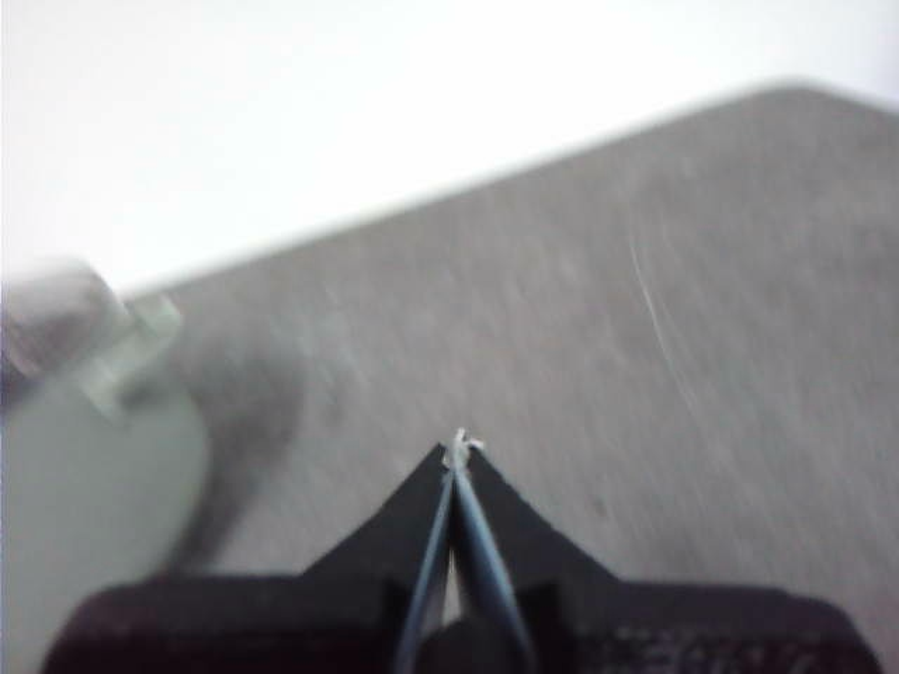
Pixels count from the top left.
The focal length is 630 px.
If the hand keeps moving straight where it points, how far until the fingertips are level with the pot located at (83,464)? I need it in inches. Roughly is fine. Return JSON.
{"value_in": 6}
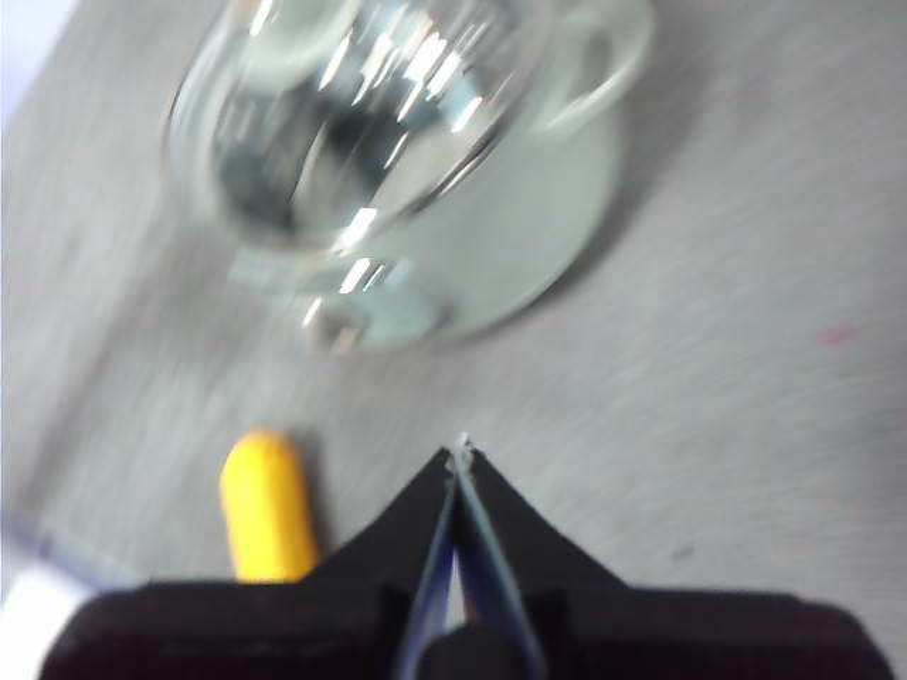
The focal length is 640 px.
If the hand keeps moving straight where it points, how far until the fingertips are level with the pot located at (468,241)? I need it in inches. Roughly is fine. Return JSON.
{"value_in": 8}
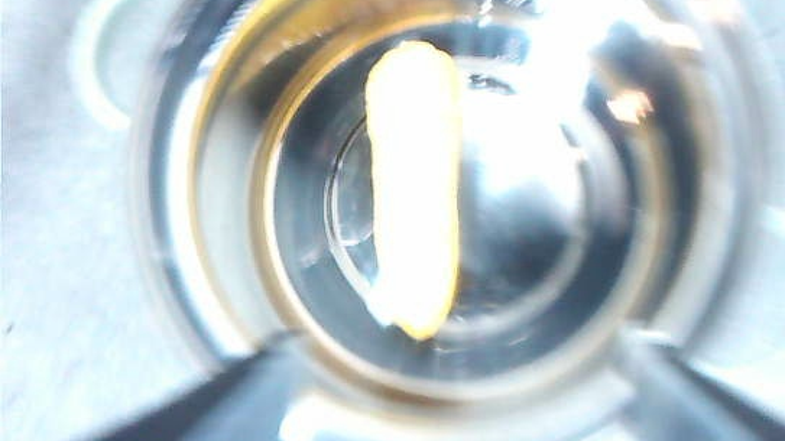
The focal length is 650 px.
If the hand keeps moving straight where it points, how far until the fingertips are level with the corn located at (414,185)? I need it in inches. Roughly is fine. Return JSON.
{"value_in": 7}
